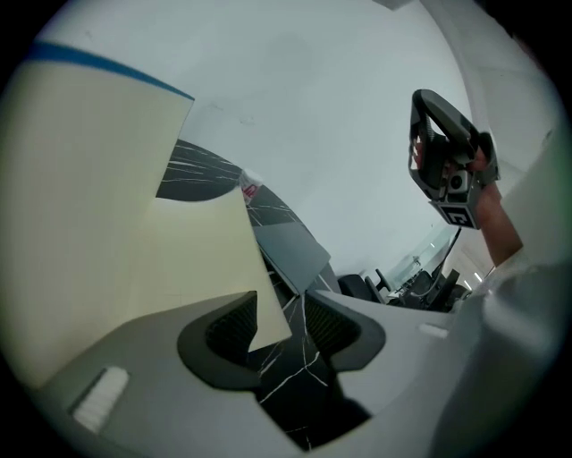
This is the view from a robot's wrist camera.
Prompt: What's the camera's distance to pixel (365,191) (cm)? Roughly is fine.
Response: The depth is 68 centimeters.

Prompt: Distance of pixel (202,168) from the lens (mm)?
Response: The depth is 327 millimeters.

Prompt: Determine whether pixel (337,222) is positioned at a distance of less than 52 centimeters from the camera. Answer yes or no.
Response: No

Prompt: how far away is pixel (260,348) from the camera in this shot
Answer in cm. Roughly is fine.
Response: I'd say 12 centimeters.

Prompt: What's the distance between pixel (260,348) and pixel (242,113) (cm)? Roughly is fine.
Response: My estimate is 66 centimeters.

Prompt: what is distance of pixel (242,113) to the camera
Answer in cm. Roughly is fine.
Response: The camera is 42 centimeters from pixel (242,113).

